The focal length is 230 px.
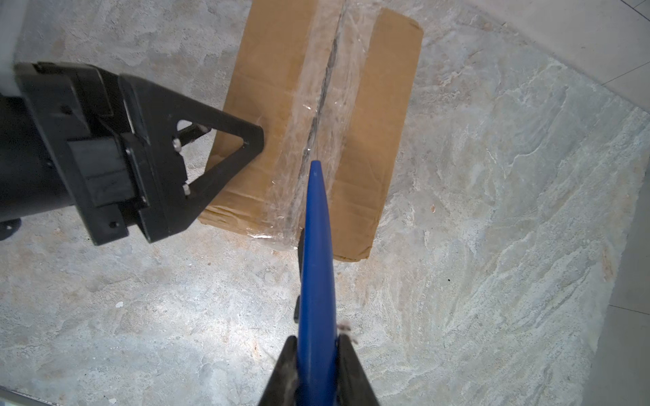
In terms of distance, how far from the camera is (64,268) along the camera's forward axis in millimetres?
284

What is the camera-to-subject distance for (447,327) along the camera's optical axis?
33.9 cm

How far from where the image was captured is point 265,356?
1.010ft

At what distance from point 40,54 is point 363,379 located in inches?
19.08

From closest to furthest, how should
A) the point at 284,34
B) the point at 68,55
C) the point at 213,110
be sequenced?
the point at 213,110
the point at 284,34
the point at 68,55

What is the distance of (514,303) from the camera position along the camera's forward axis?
353 millimetres

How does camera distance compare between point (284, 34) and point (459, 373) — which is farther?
point (459, 373)

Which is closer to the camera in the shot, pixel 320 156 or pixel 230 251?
pixel 320 156

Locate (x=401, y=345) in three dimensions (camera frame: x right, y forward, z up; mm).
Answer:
(128, 330, -170)

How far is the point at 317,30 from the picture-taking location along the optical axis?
0.17 meters

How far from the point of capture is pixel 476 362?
343mm

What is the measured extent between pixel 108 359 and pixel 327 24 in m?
0.42

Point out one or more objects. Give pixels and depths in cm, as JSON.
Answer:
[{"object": "blue-handled knife", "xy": [317, 246], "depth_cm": 9.5}]

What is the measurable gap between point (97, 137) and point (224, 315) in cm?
26.2

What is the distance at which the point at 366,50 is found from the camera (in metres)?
0.17

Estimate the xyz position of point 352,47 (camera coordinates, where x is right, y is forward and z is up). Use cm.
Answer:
(2.9, 16.8, 11.9)

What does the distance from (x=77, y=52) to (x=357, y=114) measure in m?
0.38

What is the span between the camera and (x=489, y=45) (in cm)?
36.4
